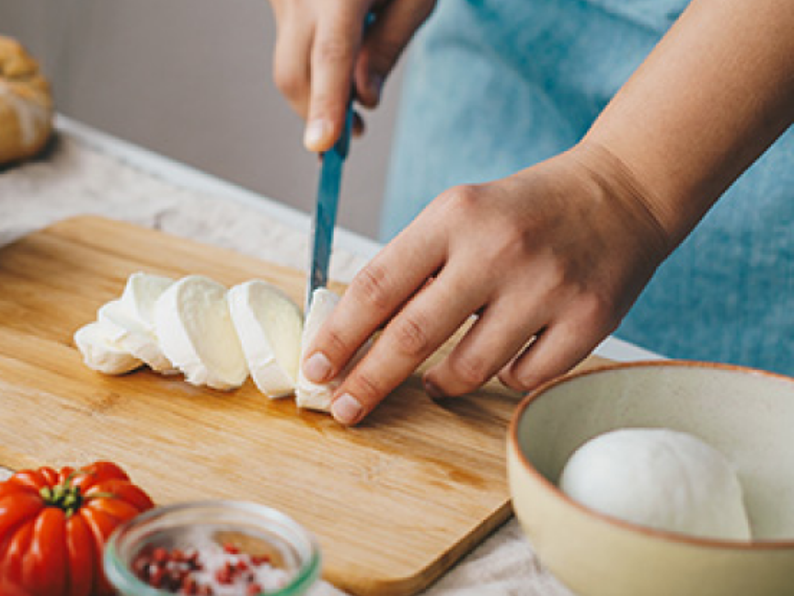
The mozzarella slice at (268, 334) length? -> 6.0 centimetres
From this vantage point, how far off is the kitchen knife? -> 96.7 centimetres
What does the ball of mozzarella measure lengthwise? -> 6.8 centimetres
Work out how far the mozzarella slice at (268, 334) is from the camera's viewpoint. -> 87.9 centimetres
